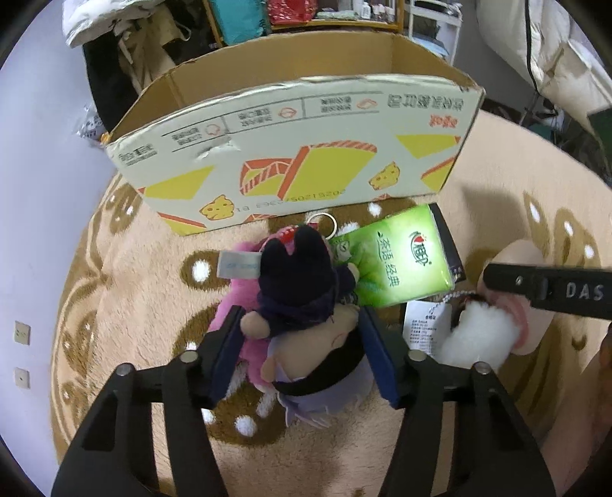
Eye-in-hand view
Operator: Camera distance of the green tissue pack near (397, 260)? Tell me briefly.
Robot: 126 millimeters, roughly.
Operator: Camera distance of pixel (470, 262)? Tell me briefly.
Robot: 164 millimeters, roughly.
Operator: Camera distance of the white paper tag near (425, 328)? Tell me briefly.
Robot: 143 millimeters, roughly.
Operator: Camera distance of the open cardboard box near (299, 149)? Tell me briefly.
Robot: 129 millimeters, roughly.
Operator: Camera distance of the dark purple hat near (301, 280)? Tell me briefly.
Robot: 103 millimeters, roughly.
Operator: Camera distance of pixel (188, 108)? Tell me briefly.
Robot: 90 millimeters, roughly.
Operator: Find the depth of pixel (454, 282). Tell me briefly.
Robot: Maybe 136 millimeters.
